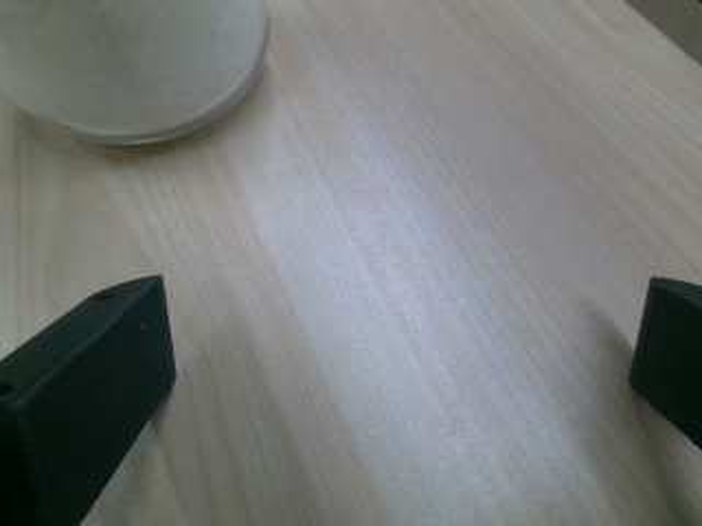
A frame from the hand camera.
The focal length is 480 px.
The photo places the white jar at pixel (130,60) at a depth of 13.5cm.
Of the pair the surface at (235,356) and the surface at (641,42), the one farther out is the surface at (641,42).
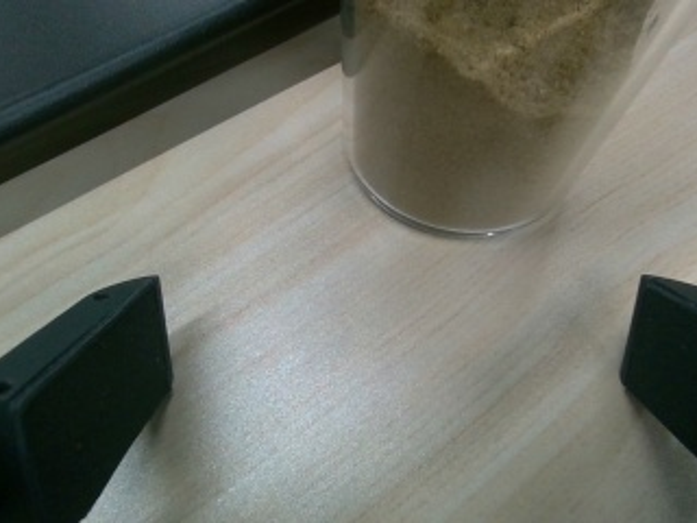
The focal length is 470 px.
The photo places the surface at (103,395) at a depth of 6.6cm.
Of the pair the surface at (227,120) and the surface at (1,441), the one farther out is the surface at (227,120).
